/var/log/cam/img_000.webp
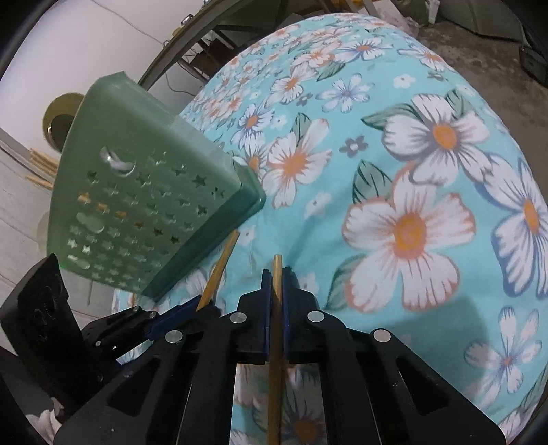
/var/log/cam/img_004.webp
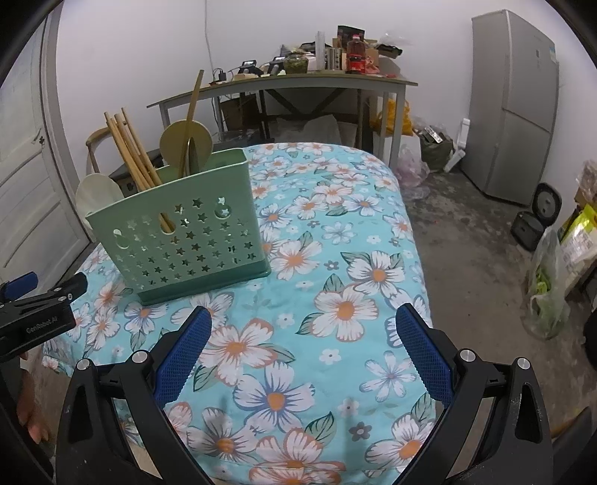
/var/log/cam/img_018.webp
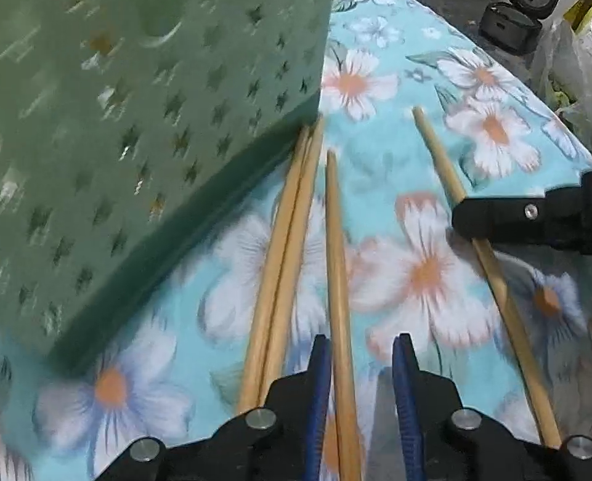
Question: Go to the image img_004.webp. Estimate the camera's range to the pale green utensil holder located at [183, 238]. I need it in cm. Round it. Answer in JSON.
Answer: {"value_cm": 21}

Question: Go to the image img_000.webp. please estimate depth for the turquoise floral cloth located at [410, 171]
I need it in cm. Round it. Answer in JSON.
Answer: {"value_cm": 9}

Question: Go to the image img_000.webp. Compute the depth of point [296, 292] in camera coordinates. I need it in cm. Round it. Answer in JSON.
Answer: {"value_cm": 10}

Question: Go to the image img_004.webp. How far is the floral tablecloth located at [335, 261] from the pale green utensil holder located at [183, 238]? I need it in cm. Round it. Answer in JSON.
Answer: {"value_cm": 18}

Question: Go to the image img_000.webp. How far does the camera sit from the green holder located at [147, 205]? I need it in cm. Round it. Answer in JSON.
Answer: {"value_cm": 12}

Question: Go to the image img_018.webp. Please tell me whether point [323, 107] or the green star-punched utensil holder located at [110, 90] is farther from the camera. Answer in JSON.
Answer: {"value": "point [323, 107]"}

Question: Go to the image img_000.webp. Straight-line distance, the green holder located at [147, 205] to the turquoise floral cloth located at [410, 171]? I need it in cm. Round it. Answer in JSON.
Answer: {"value_cm": 16}

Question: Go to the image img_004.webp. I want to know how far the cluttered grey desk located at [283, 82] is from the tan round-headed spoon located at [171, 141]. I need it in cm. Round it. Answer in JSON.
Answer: {"value_cm": 74}

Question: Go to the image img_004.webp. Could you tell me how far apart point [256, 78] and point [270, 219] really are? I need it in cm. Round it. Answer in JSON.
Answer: {"value_cm": 70}

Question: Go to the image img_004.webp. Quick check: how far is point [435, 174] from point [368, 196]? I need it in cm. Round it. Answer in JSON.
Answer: {"value_cm": 173}

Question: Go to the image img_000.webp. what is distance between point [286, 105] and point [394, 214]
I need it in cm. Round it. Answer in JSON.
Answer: {"value_cm": 15}

